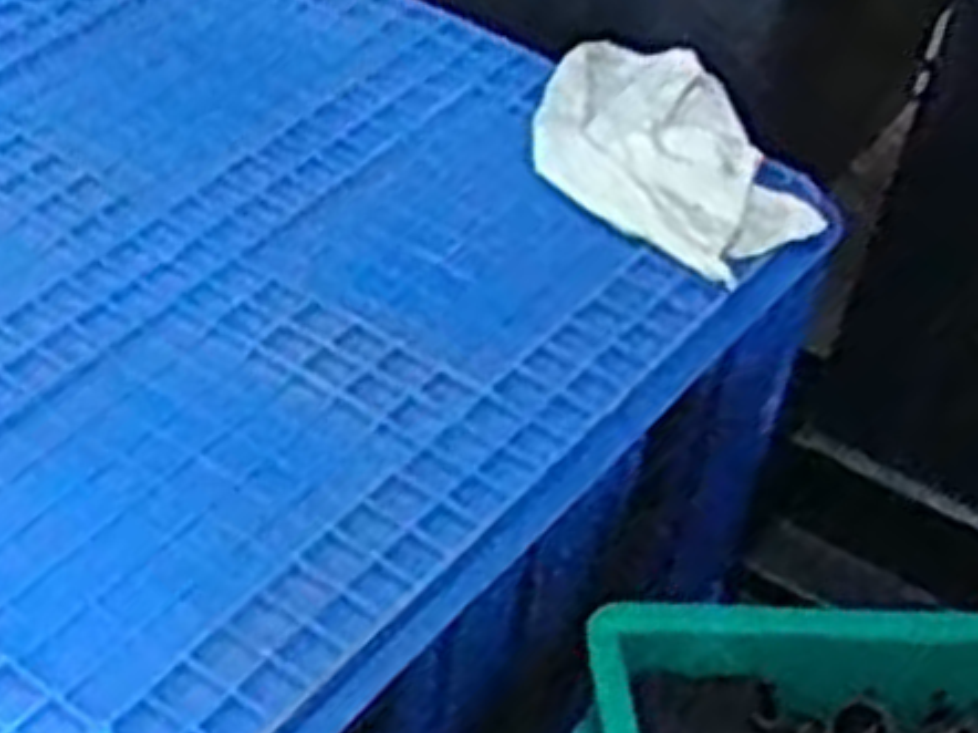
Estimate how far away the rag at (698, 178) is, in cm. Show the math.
Opposite edges: (564, 55), (755, 263)
Actual span ≈ 14.8 cm
Span in pixels = √((755 - 564)² + (263 - 55)²) = 282 px
Focal length ≈ 1740 px
Distance = focal length × actual span / span in pixels = 1740 × 14.8 / 282 = 91.3 cm
